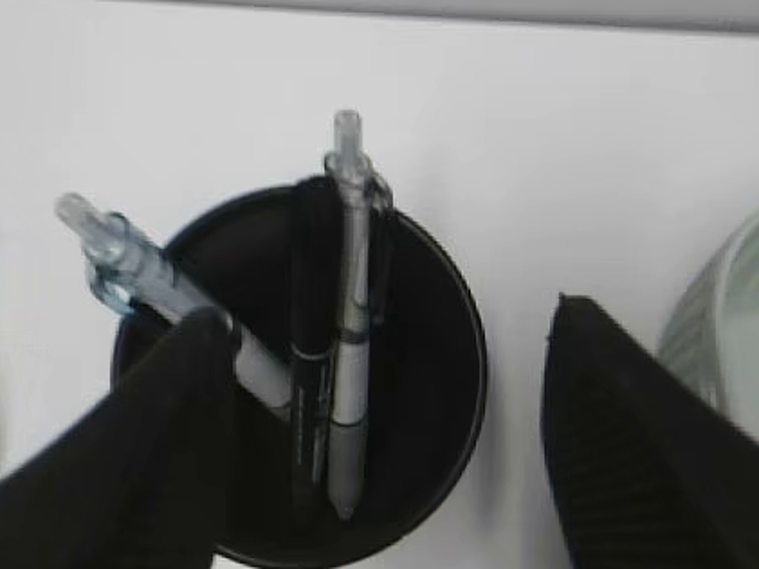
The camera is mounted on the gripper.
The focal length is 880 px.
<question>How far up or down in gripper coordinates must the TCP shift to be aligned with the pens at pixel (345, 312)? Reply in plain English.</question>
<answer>The up/down offset of the pens at pixel (345, 312) from the tool axis, in the tool frame, is 3.8 cm down.</answer>
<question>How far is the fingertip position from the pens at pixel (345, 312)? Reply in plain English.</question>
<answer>From the fingertips, the distance to the pens at pixel (345, 312) comes to 8.5 cm.</answer>
